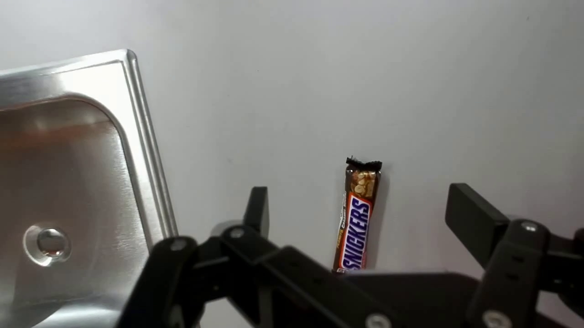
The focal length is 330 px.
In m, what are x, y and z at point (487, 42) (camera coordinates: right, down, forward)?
(0.173, -0.107, 0.301)

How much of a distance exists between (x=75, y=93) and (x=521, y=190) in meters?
0.443

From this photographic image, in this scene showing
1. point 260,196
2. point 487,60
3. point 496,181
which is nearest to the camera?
point 260,196

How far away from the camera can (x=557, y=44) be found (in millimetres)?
300

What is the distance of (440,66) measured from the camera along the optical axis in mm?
306

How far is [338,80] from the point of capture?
0.311 meters

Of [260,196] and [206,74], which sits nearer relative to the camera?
[260,196]

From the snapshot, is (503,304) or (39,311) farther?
(39,311)

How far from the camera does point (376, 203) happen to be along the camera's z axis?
0.336 m

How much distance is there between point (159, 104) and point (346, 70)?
18.1 centimetres

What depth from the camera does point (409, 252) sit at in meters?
0.346

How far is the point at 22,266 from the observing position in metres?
0.365

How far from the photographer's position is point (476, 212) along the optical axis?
134 mm

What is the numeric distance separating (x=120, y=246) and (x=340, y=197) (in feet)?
0.791

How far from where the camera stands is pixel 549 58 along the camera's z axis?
302 mm

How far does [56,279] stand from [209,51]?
303 mm

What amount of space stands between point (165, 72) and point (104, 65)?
5.7 cm

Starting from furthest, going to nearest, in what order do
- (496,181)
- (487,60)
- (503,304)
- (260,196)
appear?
(496,181) > (487,60) > (260,196) > (503,304)

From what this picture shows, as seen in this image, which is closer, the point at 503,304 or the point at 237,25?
the point at 503,304

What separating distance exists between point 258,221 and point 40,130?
0.325m

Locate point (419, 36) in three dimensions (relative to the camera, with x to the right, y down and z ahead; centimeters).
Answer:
(11.3, -11.2, 30.1)

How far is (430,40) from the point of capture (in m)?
0.302

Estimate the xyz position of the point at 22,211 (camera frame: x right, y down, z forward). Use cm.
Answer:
(-28.8, 5.4, 35.2)
